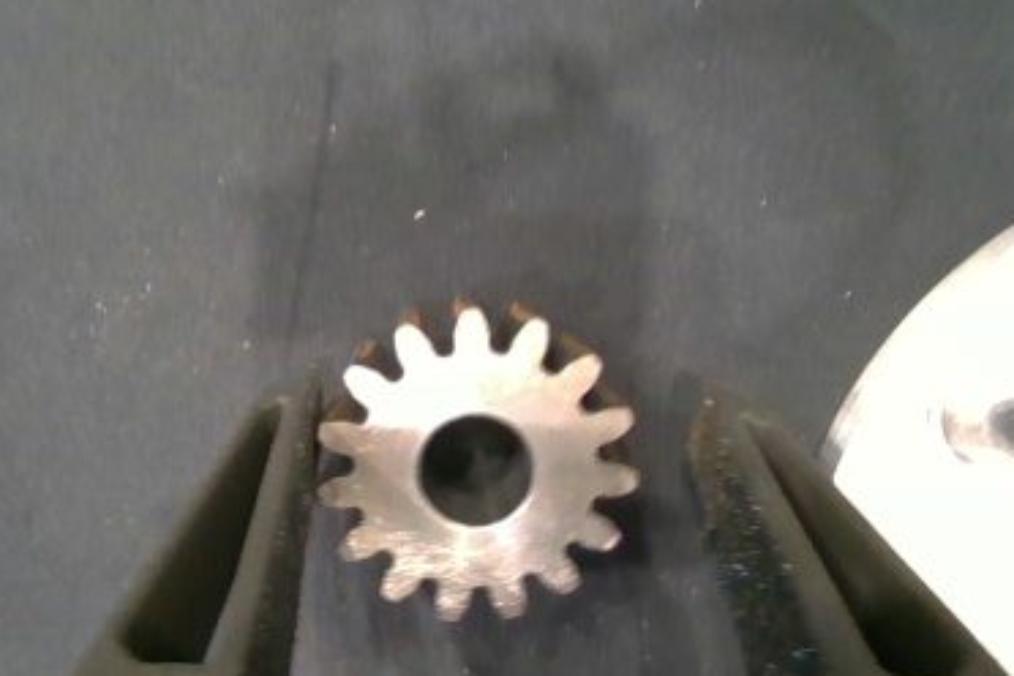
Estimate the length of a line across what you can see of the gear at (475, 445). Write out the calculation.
Physical span ≈ 4.0 cm
Opposite edges: (469, 309), (483, 586)
Span in pixels = sqrt((483 - 469)^2 + (586 - 309)^2) = 277 px
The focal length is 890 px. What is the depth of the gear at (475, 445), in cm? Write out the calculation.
Distance from the camera = focal length * physical span / span in pixels = 890 * 4.0 / 277 = 12.9 cm
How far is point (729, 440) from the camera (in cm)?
11.0
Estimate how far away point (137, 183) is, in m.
0.131
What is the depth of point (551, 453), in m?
0.125
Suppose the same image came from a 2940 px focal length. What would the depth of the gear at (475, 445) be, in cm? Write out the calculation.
Distance from the camera = focal length * physical span / span in pixels = 2940 * 4.0 / 277 = 42.5 cm
